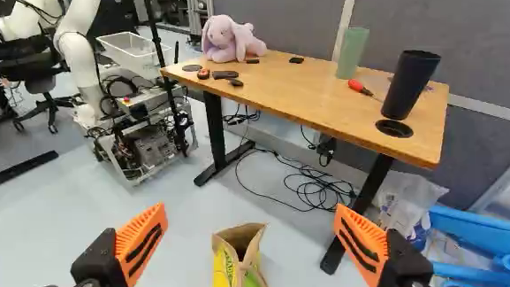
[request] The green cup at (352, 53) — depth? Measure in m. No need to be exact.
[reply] around 0.78 m
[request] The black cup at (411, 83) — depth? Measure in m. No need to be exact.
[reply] around 0.53 m
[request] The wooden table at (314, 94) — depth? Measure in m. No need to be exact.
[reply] around 0.73 m
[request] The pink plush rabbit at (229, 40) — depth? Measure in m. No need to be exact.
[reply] around 0.95 m
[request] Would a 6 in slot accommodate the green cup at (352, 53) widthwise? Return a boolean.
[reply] true
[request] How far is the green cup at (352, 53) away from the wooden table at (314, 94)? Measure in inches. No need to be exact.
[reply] around 9 in
